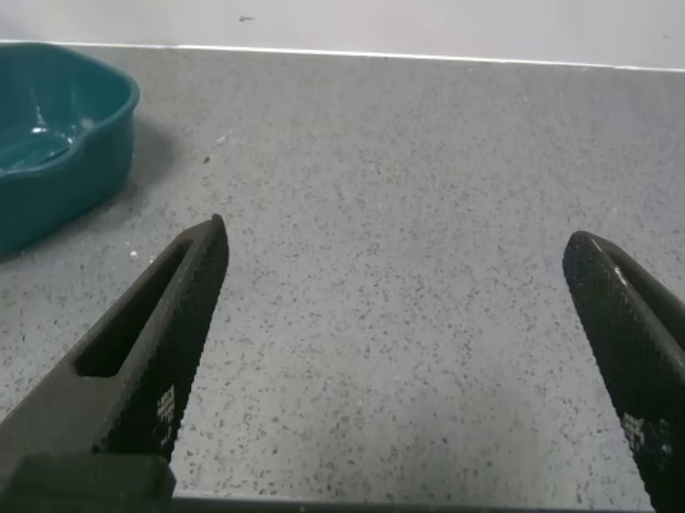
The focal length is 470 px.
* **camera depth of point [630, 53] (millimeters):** 590
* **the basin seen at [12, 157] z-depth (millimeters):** 454
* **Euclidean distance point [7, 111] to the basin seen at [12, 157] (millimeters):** 45
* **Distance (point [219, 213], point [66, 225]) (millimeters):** 125
